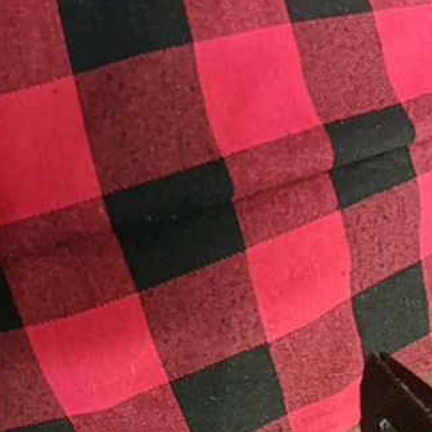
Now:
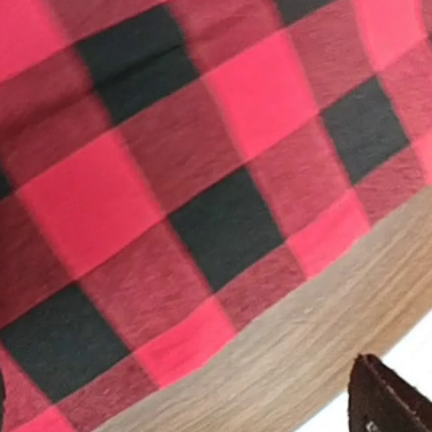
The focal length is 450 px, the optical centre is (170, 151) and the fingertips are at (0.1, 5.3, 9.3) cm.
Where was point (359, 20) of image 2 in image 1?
out of view
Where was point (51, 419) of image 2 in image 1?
out of view
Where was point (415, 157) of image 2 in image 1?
out of view
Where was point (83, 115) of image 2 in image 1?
[319, 192]
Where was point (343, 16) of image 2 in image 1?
out of view
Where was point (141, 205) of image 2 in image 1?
[339, 283]
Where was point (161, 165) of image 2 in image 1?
[365, 251]
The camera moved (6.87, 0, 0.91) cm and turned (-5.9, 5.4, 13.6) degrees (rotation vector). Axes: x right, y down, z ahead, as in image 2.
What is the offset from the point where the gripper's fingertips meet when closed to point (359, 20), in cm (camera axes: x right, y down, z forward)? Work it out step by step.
Same point in image 1: out of view, so can't triangulate
Depth by eye ≈ 18.3 cm
Right of the camera ≈ 8.4 cm
Down from the camera ≈ -5.8 cm
From the fingertips = (right, down, depth) - fingertips = (8.4, -5.8, 18.3) - (0.1, 5.3, 9.3) = (8.3, -11.1, 9.0) cm
Between the fingers? no
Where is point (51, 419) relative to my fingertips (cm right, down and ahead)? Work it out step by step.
Same point in image 1: out of view, so can't triangulate
Depth by eye ≈ 15.3 cm
Right of the camera ≈ -4.7 cm
Down from the camera ≈ 10.6 cm
From the fingertips = (right, down, depth) - fingertips = (-4.7, 10.6, 15.3) - (0.1, 5.3, 9.3) = (-4.8, 5.3, 6.0) cm
Between the fingers? no
